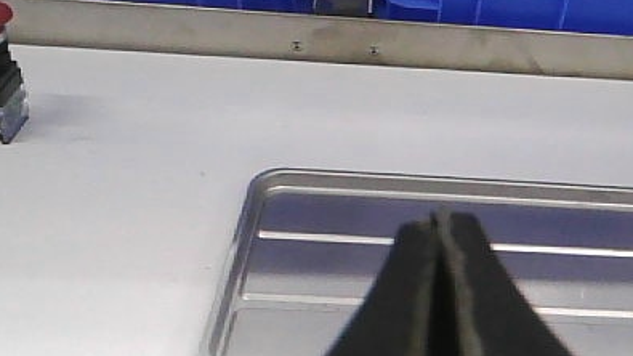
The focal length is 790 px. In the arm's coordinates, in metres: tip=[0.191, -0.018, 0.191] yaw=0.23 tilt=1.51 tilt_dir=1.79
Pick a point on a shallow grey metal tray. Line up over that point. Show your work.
Shallow grey metal tray: pixel (606, 260)
Where the gripper would land: below the picture
Offset right in the picture ~ 0.100 m
Offset up in the picture ~ 0.239 m
Picture right, in the arm's axes = (cos(yaw), sin(yaw)) = (cos(0.23), sin(0.23)) = (0.974, 0.228)
Picture up, in the arm's axes = (-sin(yaw), cos(yaw)) = (-0.228, 0.974)
Move = offset right * picture right + offset up * picture up = 0.100 * (0.974, 0.228) + 0.239 * (-0.228, 0.974) = (0.043, 0.256) m
Goal = tip + move = (0.191, -0.018) + (0.043, 0.256) = (0.234, 0.238) m
Distance to move = sqrt(0.043**2 + 0.256**2) = 0.260 m
Lined up before moving (within 0.02 m)? 0.260 >= 0.02, so no
